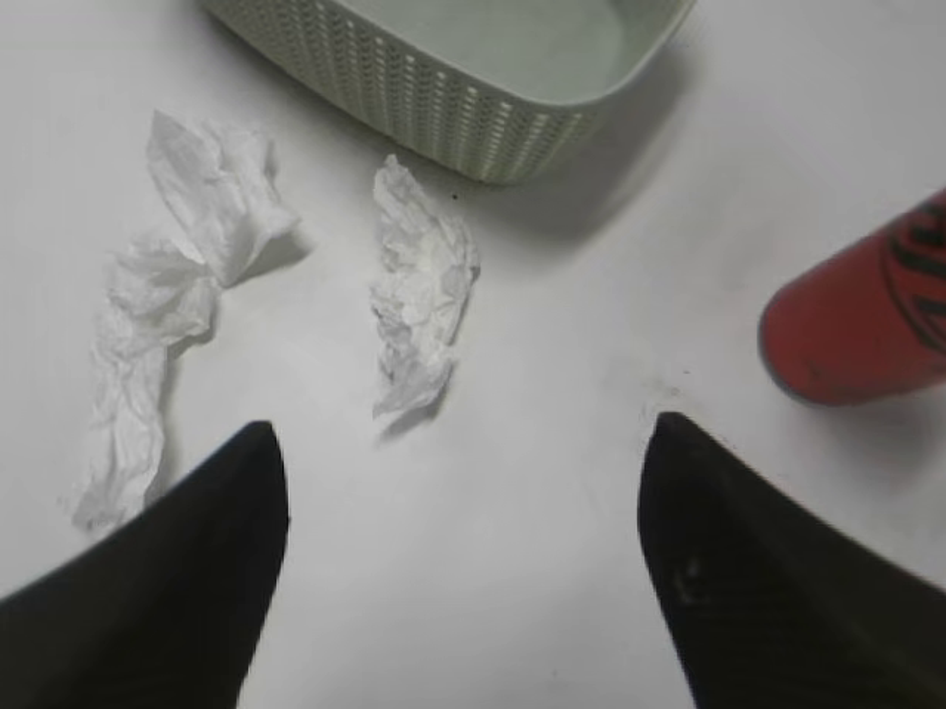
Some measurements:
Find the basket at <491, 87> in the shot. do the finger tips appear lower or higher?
Lower

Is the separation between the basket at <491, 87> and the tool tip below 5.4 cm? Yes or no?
No

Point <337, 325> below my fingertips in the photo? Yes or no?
No

